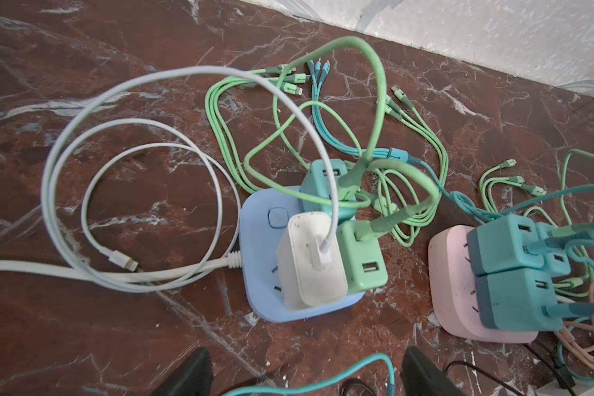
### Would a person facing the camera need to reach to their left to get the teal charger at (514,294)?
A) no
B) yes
B)

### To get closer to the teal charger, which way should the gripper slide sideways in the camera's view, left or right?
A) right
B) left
A)

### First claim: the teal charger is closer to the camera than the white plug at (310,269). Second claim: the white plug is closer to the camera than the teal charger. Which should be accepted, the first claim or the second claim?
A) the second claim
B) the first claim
A)

